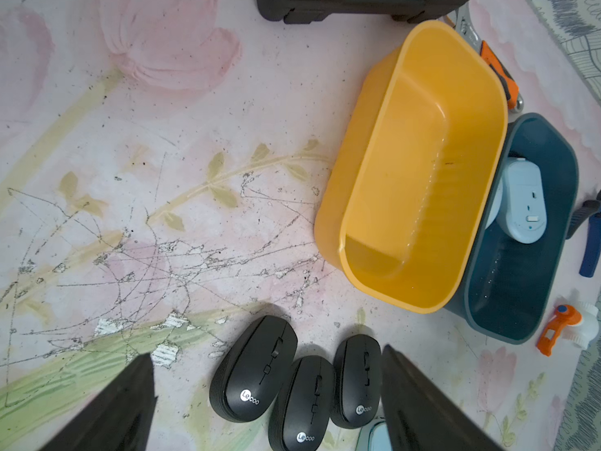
- fingertips to the yellow plastic bin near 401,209: 29.0 cm.
- jaw tips to the small black oval computer mouse near 357,357 forward along the gripper's pointing direction: 14.0 cm.
- the small black oval computer mouse near 357,357 lateral side relative to the gripper: Right.
